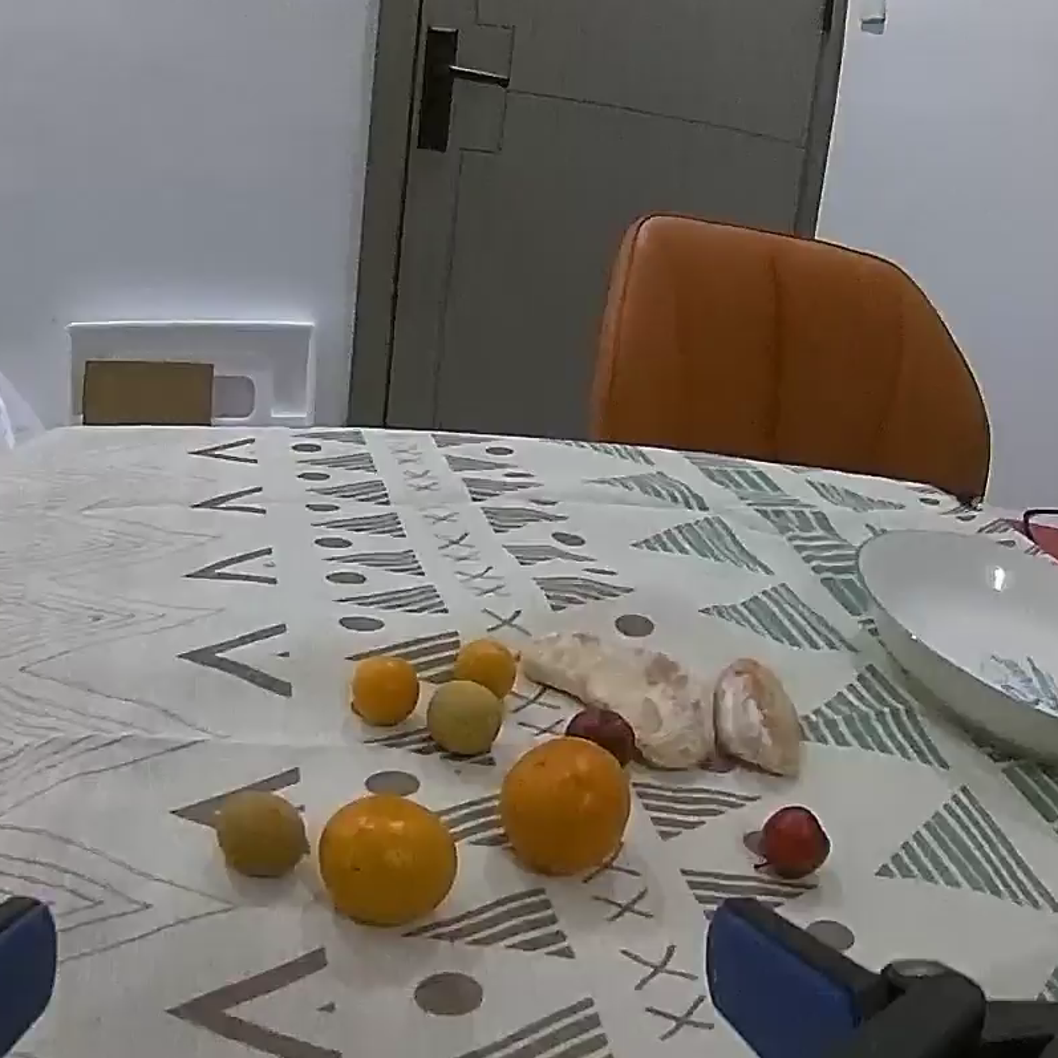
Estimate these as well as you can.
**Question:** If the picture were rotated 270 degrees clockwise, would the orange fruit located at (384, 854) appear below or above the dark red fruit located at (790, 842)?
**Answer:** Below.

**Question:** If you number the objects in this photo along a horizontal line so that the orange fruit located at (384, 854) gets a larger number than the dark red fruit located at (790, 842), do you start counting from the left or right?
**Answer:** Right.

